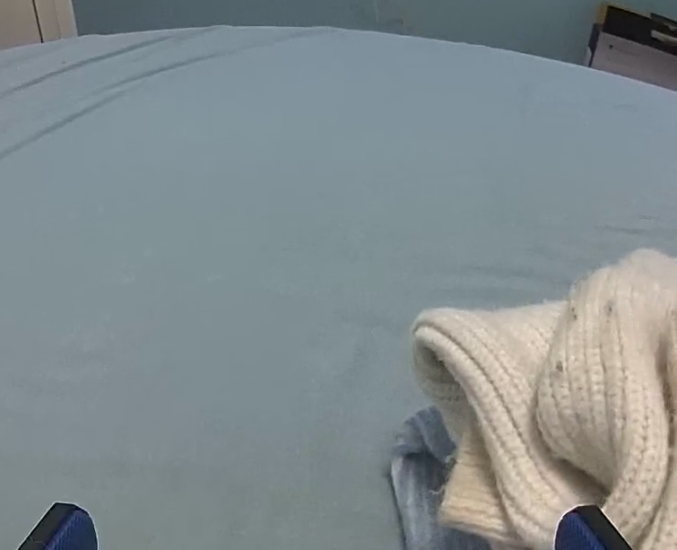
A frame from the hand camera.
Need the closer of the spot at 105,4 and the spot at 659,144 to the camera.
The spot at 659,144 sits closer.
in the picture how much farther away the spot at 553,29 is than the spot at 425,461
121.7 centimeters.
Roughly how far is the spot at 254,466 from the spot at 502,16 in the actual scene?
Just about 162.9 centimeters.
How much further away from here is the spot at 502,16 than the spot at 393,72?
I'd say 83.3 centimeters.
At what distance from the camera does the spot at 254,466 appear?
It's roughly 32.9 centimeters from the lens.
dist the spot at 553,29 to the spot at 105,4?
I get 145.3 centimeters.
